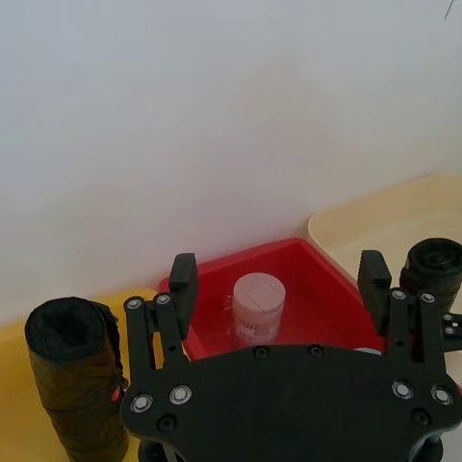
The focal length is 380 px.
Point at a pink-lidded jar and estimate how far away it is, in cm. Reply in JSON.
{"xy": [259, 297], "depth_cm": 36.7}
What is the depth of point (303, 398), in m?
0.099
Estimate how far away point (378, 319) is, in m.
0.150
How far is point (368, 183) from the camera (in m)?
0.548
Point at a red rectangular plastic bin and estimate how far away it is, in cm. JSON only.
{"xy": [324, 312], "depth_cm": 44.8}
